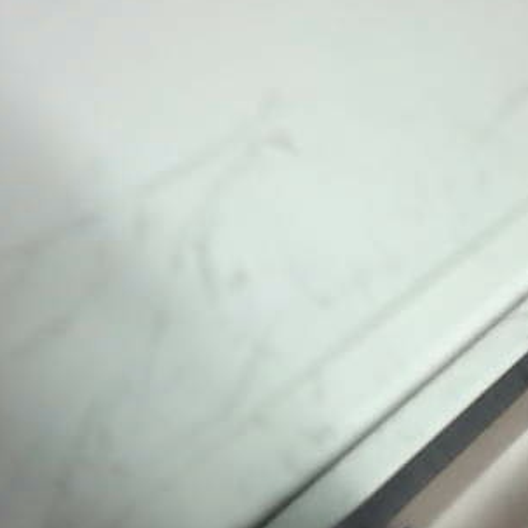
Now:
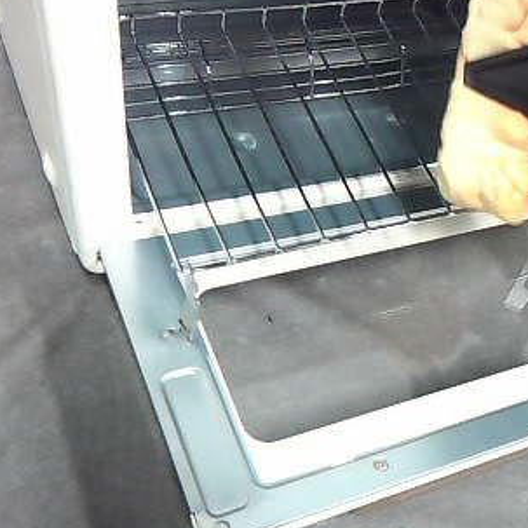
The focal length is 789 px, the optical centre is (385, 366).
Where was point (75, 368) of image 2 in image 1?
out of view
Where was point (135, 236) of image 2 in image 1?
out of view
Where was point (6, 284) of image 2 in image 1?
out of view
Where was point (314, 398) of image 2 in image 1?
out of view
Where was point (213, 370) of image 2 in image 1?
out of view
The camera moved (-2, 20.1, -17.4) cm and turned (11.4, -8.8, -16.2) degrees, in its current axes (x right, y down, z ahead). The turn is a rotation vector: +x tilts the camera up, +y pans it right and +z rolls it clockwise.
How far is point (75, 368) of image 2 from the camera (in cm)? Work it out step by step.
Match in image 1: out of view, so can't triangulate
Depth by eye ≈ 38.7 cm
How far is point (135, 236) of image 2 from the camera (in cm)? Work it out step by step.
Match in image 1: out of view, so can't triangulate
Depth by eye ≈ 37.3 cm
